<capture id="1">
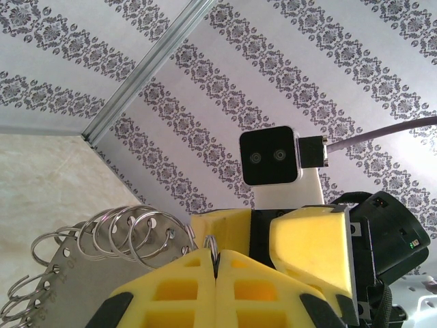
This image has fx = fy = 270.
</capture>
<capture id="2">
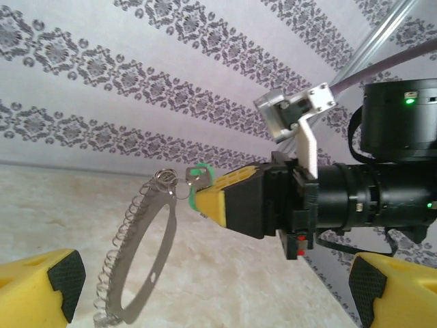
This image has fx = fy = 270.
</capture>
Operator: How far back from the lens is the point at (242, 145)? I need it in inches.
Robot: 31.2in.
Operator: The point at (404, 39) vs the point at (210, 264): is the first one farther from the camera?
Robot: Yes.
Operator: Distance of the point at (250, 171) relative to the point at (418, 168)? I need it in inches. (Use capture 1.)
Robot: 24.4in.
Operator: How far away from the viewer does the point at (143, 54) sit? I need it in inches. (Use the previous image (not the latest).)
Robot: 27.7in.
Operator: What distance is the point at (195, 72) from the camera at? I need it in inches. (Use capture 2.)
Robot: 21.5in.
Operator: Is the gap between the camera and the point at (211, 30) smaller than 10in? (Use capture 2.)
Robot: No.
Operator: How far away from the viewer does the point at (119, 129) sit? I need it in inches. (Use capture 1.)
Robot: 30.5in.
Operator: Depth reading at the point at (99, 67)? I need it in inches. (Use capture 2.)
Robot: 17.6in.
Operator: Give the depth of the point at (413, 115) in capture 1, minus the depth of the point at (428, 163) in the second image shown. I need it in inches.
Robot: 15.9in.
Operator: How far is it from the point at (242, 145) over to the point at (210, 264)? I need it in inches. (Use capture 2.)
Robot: 14.9in.
